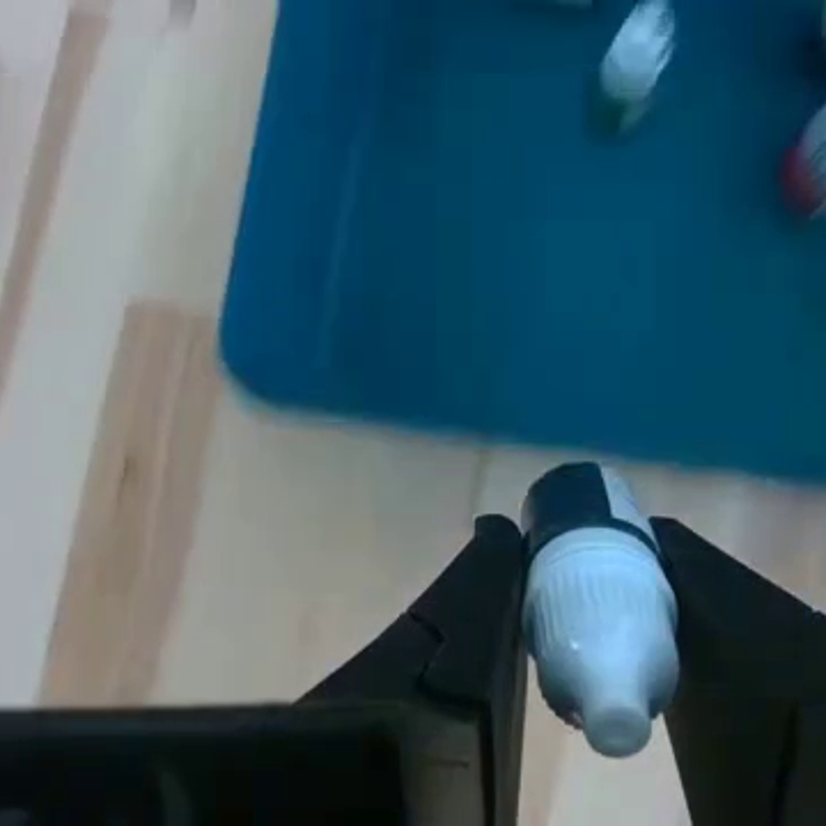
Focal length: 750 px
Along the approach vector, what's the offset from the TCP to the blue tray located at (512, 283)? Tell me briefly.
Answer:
That'd be 16.0 centimetres.
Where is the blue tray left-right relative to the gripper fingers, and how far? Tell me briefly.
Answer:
Best guess: 1.0 centimetres left.
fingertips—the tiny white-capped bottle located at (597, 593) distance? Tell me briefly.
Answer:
roughly 2.9 centimetres
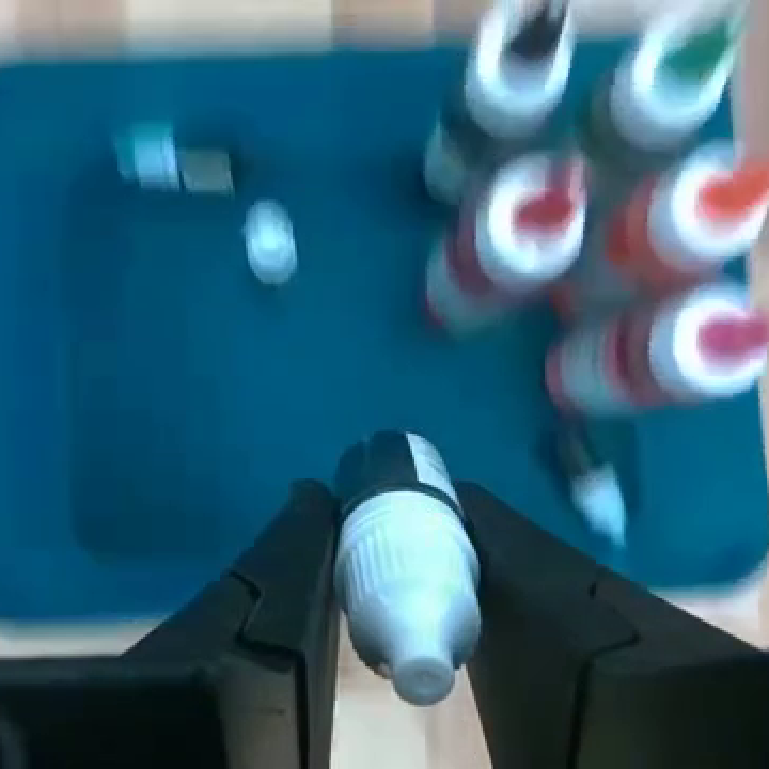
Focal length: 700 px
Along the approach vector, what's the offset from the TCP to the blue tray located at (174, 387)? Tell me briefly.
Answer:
That'd be 17.0 centimetres.
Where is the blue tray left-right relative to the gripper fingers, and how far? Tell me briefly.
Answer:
Best guess: 7.2 centimetres left.
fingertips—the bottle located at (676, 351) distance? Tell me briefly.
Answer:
roughly 12.2 centimetres
